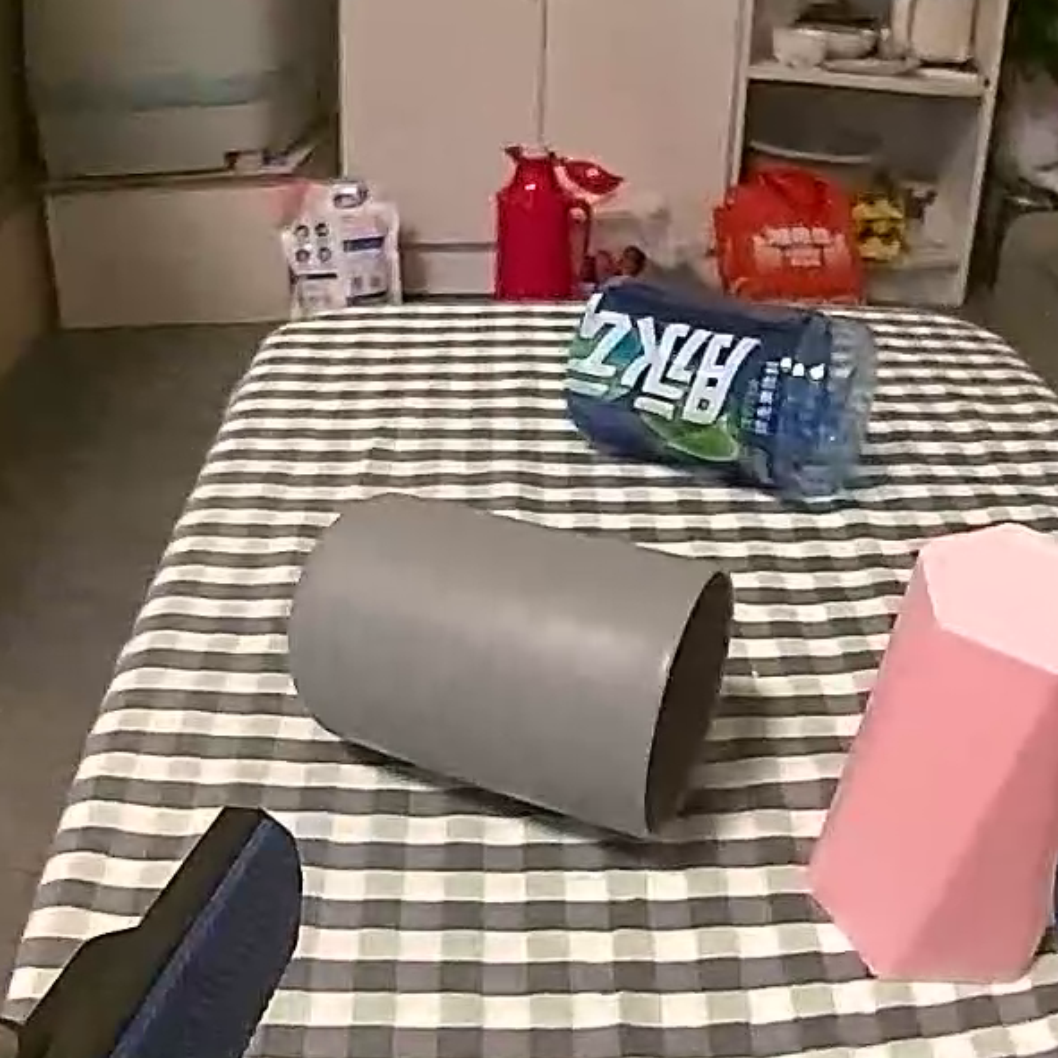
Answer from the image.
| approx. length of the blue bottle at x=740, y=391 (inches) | 4.7 |
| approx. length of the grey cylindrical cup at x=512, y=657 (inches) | 4.6 |
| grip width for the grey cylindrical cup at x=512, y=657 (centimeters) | 6.6 |
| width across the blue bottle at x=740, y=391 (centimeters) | 6.6 |
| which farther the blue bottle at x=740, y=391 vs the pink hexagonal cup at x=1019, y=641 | blue bottle |
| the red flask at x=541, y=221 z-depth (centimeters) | 157.9 |
